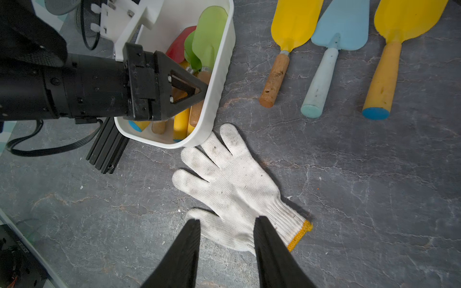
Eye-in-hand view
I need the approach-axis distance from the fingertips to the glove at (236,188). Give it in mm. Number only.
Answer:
125
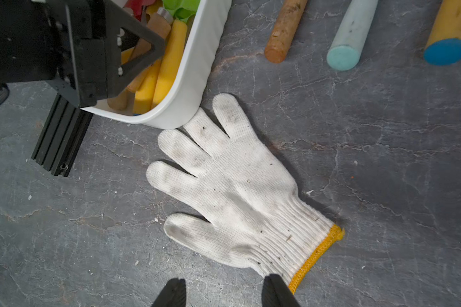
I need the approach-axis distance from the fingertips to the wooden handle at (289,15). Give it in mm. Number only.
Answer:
188
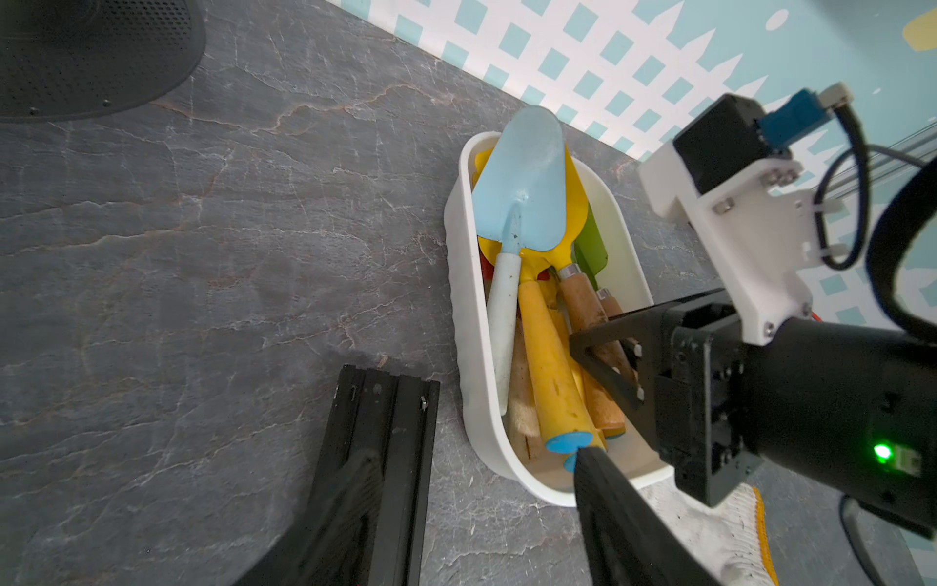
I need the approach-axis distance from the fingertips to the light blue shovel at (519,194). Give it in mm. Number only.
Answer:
190
